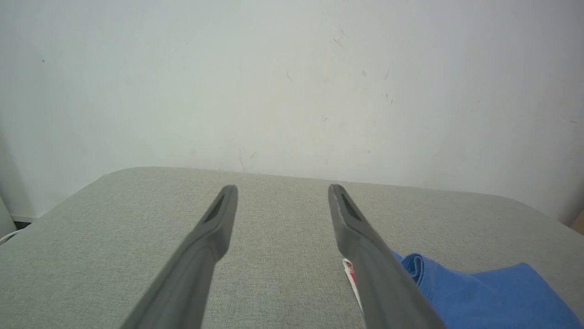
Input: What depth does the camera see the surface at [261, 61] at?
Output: Around 57.0 centimeters.
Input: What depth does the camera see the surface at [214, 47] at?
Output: Around 55.1 centimeters.
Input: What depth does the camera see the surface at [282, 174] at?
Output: Around 71.2 centimeters.
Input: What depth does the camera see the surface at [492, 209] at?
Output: Around 45.4 centimeters.
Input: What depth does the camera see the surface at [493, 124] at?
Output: Around 67.4 centimeters.
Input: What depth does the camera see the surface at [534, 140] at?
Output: Around 70.6 centimeters.
